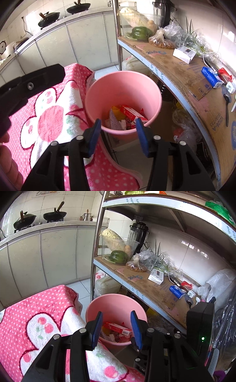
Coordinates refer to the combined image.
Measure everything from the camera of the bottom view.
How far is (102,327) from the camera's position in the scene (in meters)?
0.437

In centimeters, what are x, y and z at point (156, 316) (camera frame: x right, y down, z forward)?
(27.5, 18.3, 57.5)

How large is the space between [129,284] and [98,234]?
0.374 m

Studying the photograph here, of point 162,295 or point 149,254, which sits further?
point 149,254

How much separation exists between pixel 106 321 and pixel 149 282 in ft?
0.989

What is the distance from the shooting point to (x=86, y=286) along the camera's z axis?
3.635 feet

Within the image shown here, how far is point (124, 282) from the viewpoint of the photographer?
16.71 inches

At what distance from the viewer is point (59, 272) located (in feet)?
2.833

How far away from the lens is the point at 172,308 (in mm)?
292

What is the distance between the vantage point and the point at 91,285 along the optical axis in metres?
0.701

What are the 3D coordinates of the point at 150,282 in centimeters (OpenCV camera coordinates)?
(15.5, -4.0, 40.4)

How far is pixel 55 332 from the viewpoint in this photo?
0.181 metres

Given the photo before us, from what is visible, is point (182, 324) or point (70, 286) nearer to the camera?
point (182, 324)

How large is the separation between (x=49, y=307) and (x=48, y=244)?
761 mm

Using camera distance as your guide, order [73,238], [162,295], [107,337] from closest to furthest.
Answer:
[162,295], [107,337], [73,238]

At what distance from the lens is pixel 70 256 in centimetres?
85.6

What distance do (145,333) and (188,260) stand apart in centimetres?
65.0
